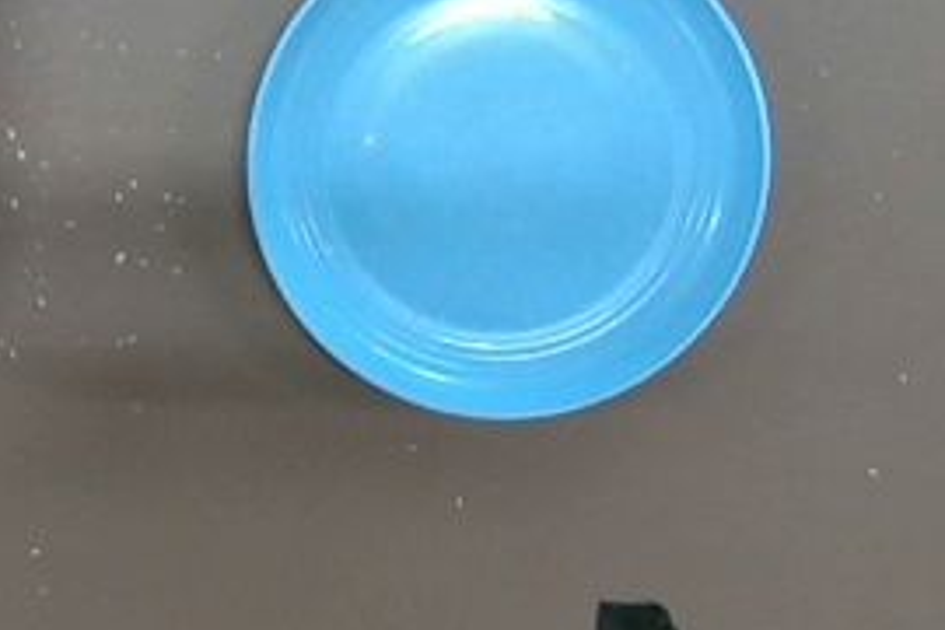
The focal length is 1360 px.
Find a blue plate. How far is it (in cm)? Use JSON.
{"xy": [512, 148], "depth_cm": 53.1}
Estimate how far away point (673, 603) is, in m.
0.562
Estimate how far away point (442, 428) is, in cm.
55.1
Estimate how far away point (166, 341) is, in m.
0.545
